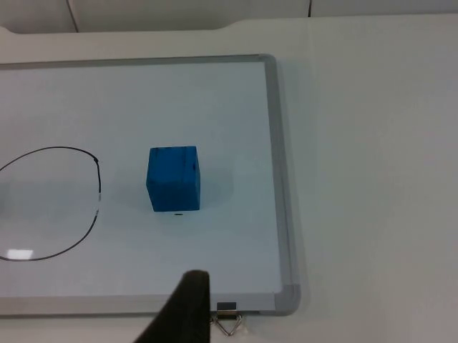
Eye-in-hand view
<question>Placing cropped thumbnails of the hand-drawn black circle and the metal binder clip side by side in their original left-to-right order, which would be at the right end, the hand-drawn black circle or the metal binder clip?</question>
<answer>The metal binder clip.</answer>
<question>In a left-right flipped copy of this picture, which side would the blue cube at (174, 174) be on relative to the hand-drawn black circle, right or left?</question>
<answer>Left.</answer>
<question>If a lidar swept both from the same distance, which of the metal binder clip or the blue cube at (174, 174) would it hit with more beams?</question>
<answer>The blue cube.</answer>
